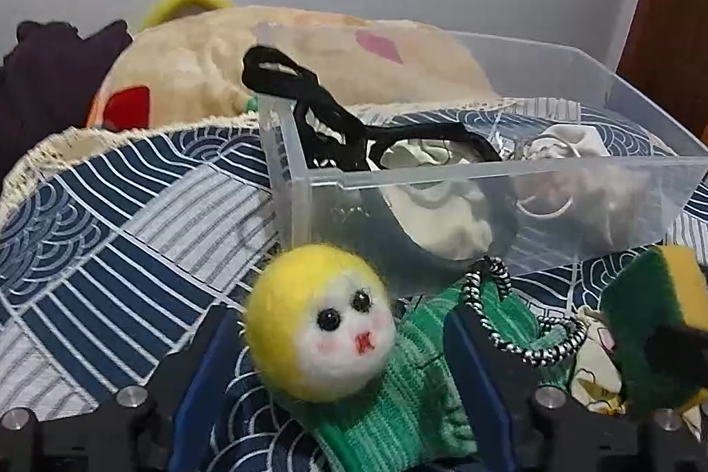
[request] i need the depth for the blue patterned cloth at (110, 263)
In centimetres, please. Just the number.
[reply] 18.6
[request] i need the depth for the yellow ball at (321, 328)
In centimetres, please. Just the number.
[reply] 11.1
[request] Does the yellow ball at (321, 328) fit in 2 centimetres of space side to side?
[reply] No.
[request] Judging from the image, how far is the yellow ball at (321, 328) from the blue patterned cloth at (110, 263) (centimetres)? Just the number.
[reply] 13.2
